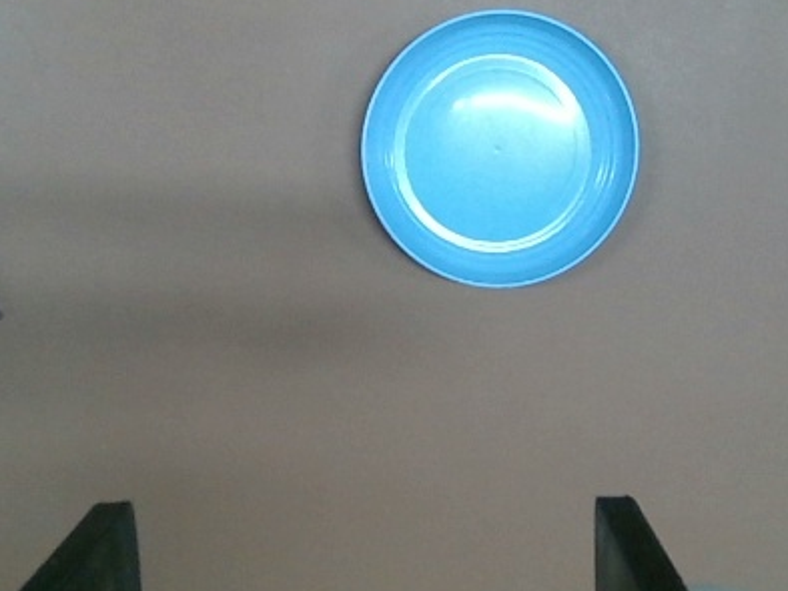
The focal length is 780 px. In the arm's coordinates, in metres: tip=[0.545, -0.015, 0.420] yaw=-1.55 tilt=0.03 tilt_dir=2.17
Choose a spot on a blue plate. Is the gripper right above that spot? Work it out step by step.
Blue plate: pixel (502, 125)
Going straight down, the gripper lands at: (414, 234)
Offset right in the picture ≈ 0.065 m
Offset up in the picture ≈ 0.080 m
Picture right, in the arm's axes = (cos(yaw), sin(yaw)) = (cos(-1.55), sin(-1.55)) = (0.021, -1.000)
Picture up, in the arm's axes = (-sin(yaw), cos(yaw)) = (1.000, 0.021)
Move = offset right × picture right + offset up × picture up = 0.065 × (0.021, -1.000) + 0.080 × (1.000, 0.021) = (0.081, -0.063) m
Target = tip + move = (0.545, -0.015) + (0.081, -0.063) = (0.626, -0.078) m
Distance to move = √(0.081² + (-0.063)²) = 0.103 m
Lined up (within 0.02 m)? 0.103 ≥ 0.02, so no
